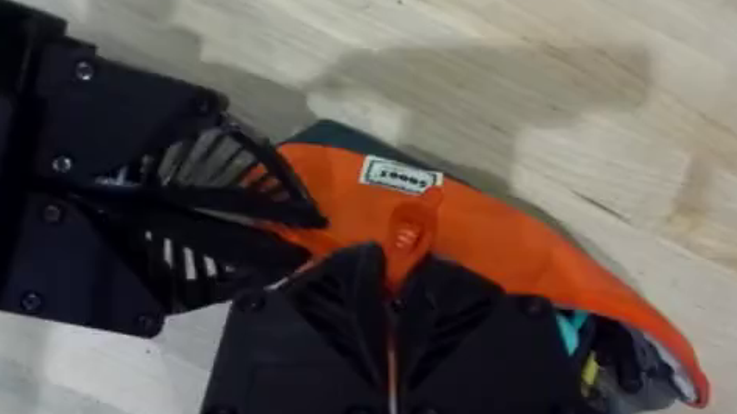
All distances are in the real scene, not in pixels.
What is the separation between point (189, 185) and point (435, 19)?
6.38 inches

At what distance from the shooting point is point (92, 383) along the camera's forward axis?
1.088 ft

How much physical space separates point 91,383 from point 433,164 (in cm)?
23.3

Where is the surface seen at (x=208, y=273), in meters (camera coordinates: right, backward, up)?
(-0.057, -0.206, -0.024)

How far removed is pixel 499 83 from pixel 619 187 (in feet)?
0.279

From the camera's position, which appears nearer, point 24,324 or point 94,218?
point 94,218

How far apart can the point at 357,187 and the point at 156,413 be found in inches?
7.93

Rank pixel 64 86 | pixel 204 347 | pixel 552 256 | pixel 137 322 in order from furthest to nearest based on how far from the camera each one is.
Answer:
1. pixel 204 347
2. pixel 552 256
3. pixel 137 322
4. pixel 64 86

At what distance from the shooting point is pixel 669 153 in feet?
0.971

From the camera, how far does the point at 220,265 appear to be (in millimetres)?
206

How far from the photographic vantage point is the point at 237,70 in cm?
30.1

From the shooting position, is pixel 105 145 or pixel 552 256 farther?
pixel 552 256

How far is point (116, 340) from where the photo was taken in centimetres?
32.7

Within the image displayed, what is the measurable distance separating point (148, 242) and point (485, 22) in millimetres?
196

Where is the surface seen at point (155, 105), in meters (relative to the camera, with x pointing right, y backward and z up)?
(-0.065, -0.178, 0.031)

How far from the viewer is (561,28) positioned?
0.951 feet

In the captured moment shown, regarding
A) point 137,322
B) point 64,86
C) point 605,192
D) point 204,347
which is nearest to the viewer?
point 64,86

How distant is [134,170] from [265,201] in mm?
45

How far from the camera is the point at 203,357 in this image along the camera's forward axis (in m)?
0.326

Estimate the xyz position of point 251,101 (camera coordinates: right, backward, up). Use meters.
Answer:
(-0.061, -0.303, 0.055)

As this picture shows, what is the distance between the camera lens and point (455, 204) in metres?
0.231

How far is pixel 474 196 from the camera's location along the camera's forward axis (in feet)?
0.767

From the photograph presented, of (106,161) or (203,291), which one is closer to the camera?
(106,161)
